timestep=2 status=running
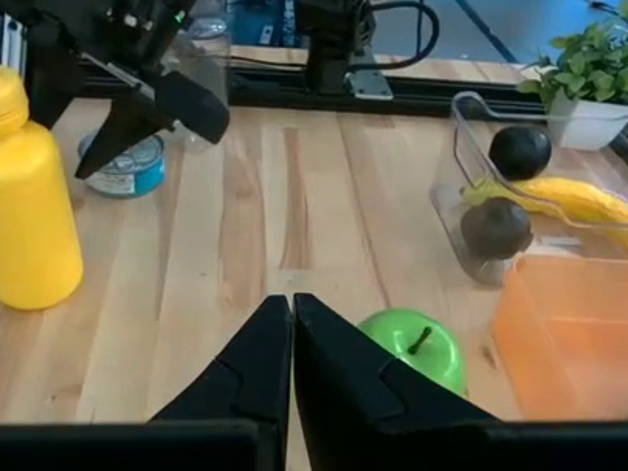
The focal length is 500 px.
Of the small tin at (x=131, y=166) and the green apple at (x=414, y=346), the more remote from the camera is the small tin.
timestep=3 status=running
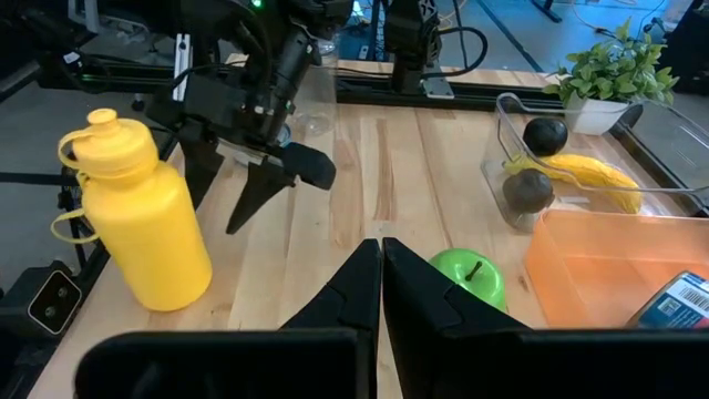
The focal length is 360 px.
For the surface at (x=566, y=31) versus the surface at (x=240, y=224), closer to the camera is the surface at (x=240, y=224).
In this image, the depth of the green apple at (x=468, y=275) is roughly 31.5 cm.
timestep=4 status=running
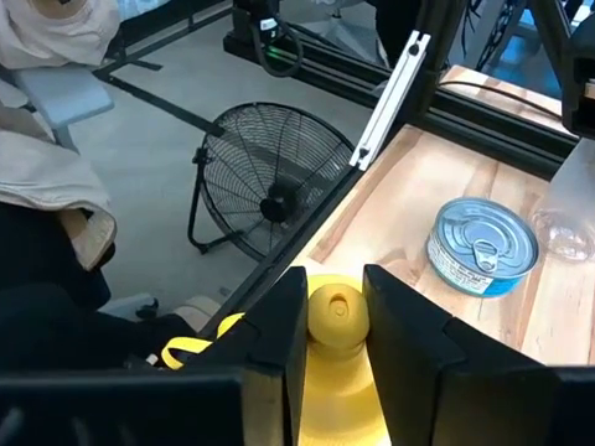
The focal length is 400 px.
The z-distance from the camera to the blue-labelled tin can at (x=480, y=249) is 32.2 cm.
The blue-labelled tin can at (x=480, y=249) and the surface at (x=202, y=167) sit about 98.2 cm from each other.
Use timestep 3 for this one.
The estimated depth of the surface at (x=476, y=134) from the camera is 60.5 cm.
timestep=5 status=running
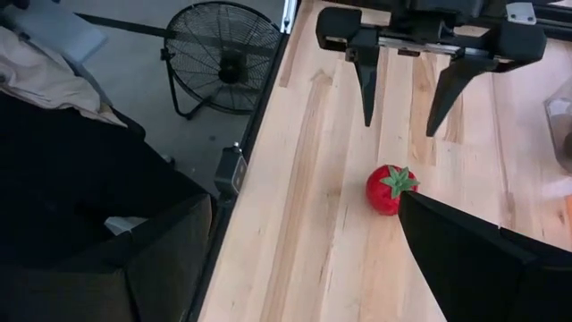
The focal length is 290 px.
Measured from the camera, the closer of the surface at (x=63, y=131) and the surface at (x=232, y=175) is the surface at (x=232, y=175).
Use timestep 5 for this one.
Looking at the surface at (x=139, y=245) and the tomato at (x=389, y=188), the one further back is the tomato at (x=389, y=188).
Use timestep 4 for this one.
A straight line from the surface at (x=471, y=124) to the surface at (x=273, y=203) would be 68.1 cm long.
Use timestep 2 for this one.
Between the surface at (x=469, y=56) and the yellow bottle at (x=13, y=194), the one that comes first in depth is the yellow bottle at (x=13, y=194).
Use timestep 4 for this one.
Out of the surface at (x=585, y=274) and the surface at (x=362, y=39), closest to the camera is the surface at (x=585, y=274).
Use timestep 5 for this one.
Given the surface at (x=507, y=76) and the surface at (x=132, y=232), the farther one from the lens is the surface at (x=507, y=76).
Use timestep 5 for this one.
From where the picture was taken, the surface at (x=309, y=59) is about 52.4 cm away.
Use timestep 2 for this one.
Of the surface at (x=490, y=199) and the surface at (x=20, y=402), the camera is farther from the surface at (x=490, y=199).
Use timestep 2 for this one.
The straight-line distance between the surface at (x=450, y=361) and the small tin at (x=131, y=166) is 33.1 cm.
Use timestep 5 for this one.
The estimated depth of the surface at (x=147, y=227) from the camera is 7.6 cm.
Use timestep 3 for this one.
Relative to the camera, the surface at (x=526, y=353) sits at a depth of 3.5 cm.
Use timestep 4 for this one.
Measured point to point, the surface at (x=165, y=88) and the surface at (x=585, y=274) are 200.9 cm apart.
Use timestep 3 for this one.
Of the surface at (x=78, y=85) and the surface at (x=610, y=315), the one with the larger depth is the surface at (x=78, y=85).
